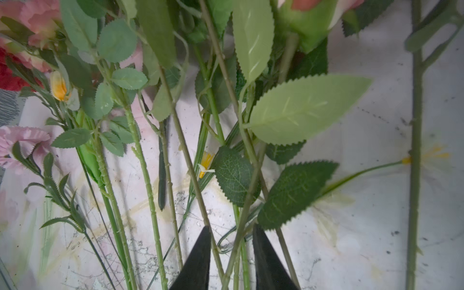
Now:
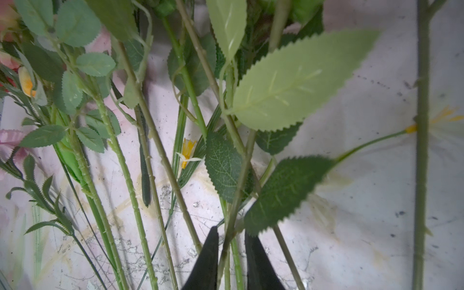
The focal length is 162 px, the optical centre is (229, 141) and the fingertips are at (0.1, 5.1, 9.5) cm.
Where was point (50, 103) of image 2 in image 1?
[79, 108]
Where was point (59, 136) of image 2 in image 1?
[85, 139]
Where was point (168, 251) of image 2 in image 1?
[180, 253]
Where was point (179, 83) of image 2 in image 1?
[203, 102]
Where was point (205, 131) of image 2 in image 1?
[224, 146]
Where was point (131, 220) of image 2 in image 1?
[144, 222]
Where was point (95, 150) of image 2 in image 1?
[115, 153]
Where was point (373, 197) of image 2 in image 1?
[372, 217]
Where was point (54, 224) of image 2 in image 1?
[67, 220]
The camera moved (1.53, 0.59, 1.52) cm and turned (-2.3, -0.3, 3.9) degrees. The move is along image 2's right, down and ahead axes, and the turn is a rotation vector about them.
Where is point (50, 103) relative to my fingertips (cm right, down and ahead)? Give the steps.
In image 1: (79, 108)
Lens distortion: small
Corrected for the turn = (79, 108) rotated by (2.3, 0.3, -3.9) degrees = (77, 112)
Parallax in x = 77 - 50 = 27 px
Pixels from centre = 77 - 229 = -152 px
Depth = (focal length · move right - pixels from centre · move ahead) / parallax = (162 · 1.53 - (-152) · 1.52) / 27 = (247.86 - (-231.04)) / 27 = 478.9 / 27 = 17.7 cm
Right of the camera ≈ -19.6 cm
Down from the camera ≈ -3.9 cm
Offset = (right, down, depth) - fingertips = (-19.6, -3.9, 17.7) - (0.1, 5.1, 9.5) = (-19.7, -9.0, 8.2) cm
Would closing now pinch that exact spot? no
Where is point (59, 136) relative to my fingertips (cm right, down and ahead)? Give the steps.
In image 1: (85, 139)
Lens distortion: small
Corrected for the turn = (85, 139) rotated by (2.3, 0.3, -3.9) degrees = (86, 142)
Parallax in x = 86 - 59 = 27 px
Pixels from centre = 86 - 229 = -143 px
Depth = (focal length · move right - pixels from centre · move ahead) / parallax = (162 · 1.53 - (-143) · 1.52) / 27 = (247.86 - (-217.36)) / 27 = 465.22 / 27 = 17.2 cm
Right of the camera = (x - centre x) · depth / focal length = (59 - 229) · 17.2 / 162 = -18.0 cm
Down from the camera = (y - centre y) · depth / focal length = (136 - 141) · 17.2 / 162 = -0.5 cm
Offset = (right, down, depth) - fingertips = (-18.0, -0.5, 17.2) - (0.1, 5.1, 9.5) = (-18.1, -5.6, 7.7) cm
Would closing now pinch that exact spot? no
